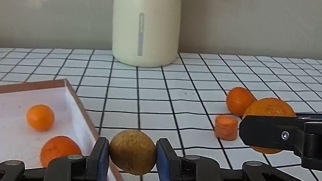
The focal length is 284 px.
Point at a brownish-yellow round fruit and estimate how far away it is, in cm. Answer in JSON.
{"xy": [133, 151], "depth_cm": 13.8}
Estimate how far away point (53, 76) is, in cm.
48.2
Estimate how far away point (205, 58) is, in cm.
60.6
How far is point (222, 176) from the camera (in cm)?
9.2
